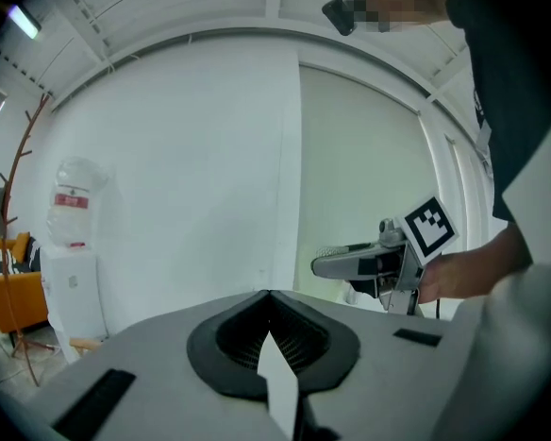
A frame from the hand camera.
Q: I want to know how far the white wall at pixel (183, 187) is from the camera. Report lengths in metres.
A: Approx. 0.538 metres.
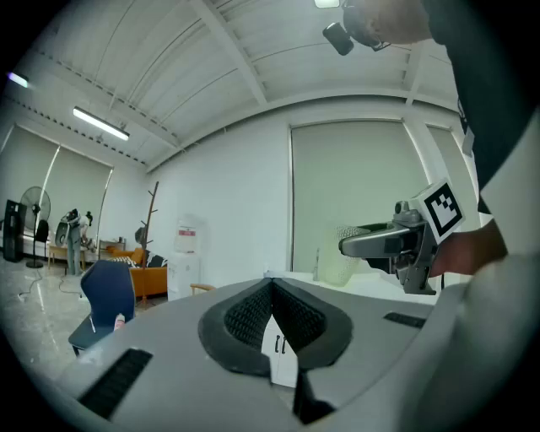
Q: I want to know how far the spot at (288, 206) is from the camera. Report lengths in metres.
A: Approx. 1.191 metres.
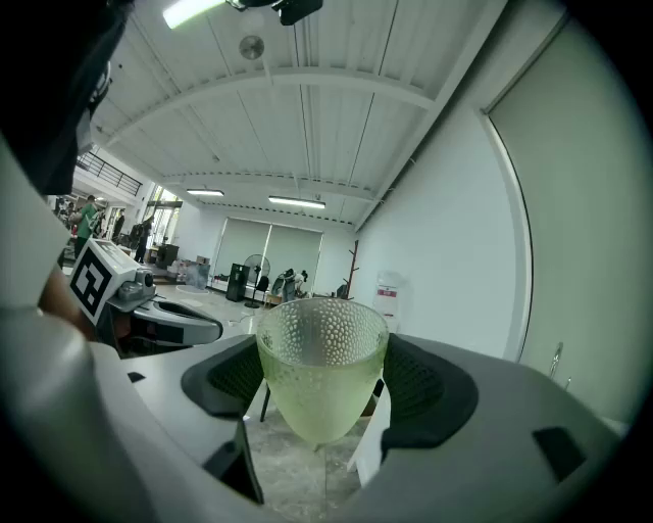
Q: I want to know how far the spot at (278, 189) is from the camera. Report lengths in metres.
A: Approx. 3.210 metres.
